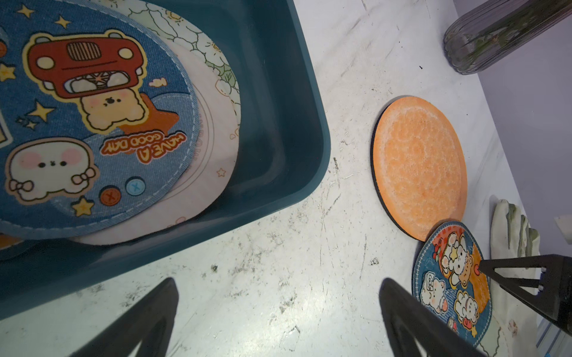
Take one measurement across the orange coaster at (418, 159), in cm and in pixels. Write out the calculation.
True size ≈ 18.9 cm
Edge pixels: (394, 101), (439, 222)
Size in pixels = √((439 − 394)² + (222 − 101)²) = 129 px
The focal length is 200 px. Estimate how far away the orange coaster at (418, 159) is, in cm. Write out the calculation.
Depth = focal length × true size ÷ size in pixels = 200 × 18.9 ÷ 129 = 29.3 cm
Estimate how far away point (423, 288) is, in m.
0.29
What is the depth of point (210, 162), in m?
0.19
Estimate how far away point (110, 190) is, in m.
0.15
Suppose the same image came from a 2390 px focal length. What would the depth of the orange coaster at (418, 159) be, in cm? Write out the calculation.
Depth = focal length × true size ÷ size in pixels = 2390 × 18.9 ÷ 129 = 350.2 cm
